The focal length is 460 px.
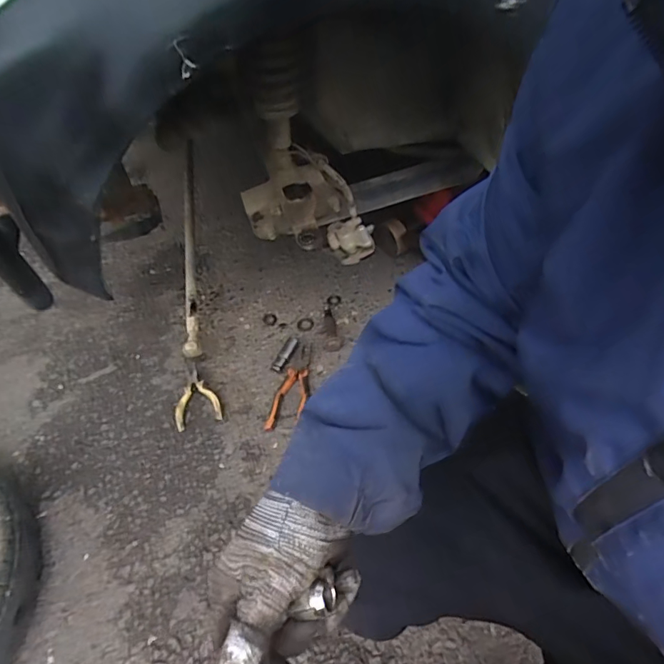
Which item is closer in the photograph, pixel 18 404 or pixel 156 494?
pixel 156 494

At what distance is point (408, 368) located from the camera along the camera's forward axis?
1.093 feet

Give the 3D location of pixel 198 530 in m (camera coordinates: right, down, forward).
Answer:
(-0.216, 0.322, 0.751)

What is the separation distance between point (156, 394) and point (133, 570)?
0.319 meters

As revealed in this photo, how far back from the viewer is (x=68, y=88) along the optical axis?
0.373 metres

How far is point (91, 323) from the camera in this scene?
1.050 m

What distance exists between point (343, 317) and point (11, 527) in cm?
67.6

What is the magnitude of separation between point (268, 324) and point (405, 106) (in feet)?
1.686

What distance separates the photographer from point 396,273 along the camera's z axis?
1117mm

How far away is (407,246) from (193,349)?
551 millimetres

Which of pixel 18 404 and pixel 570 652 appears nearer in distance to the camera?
pixel 570 652

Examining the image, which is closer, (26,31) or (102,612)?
(26,31)

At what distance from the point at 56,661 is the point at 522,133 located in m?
0.855

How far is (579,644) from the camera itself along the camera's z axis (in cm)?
33.3

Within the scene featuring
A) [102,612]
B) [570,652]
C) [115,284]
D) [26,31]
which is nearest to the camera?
[570,652]

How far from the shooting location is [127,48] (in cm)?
40.0

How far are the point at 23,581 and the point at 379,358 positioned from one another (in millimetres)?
666

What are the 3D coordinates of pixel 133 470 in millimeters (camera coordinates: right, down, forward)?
(-353, 247, 824)

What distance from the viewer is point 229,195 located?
1.237 m

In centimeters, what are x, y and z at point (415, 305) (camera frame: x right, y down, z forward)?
(6.5, -2.0, 35.7)

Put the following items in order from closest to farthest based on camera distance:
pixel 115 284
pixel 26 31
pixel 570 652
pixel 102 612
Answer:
pixel 570 652 < pixel 26 31 < pixel 102 612 < pixel 115 284

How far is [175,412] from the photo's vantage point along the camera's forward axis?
2.867ft

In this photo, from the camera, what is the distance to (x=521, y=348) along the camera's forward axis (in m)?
0.253
